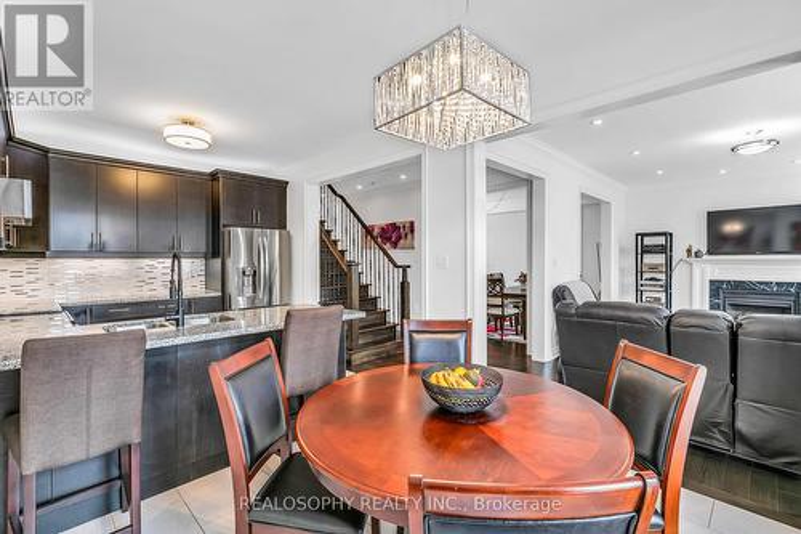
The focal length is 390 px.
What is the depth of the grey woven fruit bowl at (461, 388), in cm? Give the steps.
Endpoints: (422, 384), (502, 386)
Physical size ≈ 27.9 cm
Size in pixels = sqrt((502 - 422)^2 + (386 - 384)^2) = 80 px
Distance from the camera = focal length * physical size / size in pixels = 390 * 27.9 / 80 = 136.0 cm
